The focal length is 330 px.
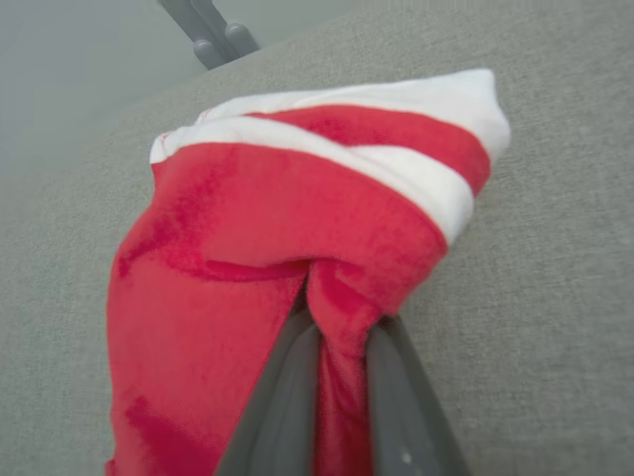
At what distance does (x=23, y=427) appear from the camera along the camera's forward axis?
0.205 metres

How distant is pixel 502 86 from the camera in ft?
0.550

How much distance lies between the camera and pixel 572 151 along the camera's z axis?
141 mm

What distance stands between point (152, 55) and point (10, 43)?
24.0 centimetres

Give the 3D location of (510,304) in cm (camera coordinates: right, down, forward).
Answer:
(7.7, 2.7, 12.7)

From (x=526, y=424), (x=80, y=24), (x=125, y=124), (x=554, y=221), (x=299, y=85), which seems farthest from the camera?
(x=80, y=24)

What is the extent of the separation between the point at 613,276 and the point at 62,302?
0.317 metres

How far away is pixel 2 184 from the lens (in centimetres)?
37.6

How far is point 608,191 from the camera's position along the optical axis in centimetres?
12.9

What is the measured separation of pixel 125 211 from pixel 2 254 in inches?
6.35

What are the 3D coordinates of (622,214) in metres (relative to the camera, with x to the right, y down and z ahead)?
(0.123, -0.009, 0.124)

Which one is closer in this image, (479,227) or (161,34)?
(479,227)

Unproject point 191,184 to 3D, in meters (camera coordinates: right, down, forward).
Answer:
(-0.048, -0.020, 0.127)

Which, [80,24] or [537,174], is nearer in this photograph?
[537,174]

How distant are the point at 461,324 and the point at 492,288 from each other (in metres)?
0.020

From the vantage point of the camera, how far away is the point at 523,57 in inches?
6.72

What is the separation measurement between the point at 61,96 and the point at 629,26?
0.878m

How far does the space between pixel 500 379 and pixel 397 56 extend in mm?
193

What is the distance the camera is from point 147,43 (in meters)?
0.575

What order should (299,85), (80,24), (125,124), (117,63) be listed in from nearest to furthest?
1. (299,85)
2. (125,124)
3. (80,24)
4. (117,63)

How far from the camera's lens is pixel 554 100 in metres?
0.154

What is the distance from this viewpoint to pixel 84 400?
0.191m

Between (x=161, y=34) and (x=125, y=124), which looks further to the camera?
(x=161, y=34)
